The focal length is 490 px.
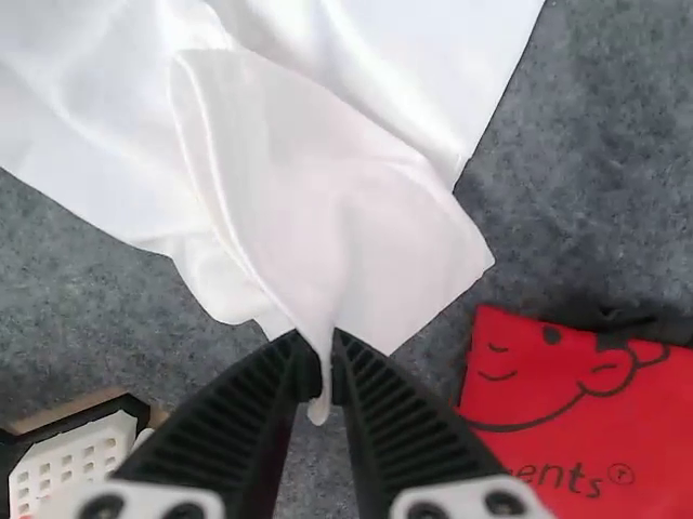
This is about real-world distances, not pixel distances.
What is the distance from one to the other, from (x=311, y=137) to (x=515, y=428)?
160 mm

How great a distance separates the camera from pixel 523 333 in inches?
8.85

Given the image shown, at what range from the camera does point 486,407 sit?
22.7 cm

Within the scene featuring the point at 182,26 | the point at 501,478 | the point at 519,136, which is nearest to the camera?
the point at 501,478

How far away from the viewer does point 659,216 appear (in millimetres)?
238

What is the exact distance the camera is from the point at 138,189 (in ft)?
0.656

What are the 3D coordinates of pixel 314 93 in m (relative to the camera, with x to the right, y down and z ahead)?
(-0.016, -0.064, 0.188)

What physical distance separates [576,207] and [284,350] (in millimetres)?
173

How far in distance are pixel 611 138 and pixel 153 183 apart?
0.203 m

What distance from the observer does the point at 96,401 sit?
234 millimetres

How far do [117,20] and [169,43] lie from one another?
0.083 ft

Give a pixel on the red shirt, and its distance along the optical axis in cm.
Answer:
[574, 401], 22.6 cm

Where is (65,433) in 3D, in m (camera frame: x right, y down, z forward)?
(-0.135, 0.081, 0.228)

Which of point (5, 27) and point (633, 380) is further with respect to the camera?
point (633, 380)

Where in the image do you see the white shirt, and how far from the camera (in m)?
(326, 195), 0.189 m

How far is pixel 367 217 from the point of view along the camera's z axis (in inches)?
7.68

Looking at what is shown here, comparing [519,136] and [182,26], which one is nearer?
[182,26]

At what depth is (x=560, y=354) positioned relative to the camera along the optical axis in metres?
0.223

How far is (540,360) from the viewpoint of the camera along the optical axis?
0.735 feet
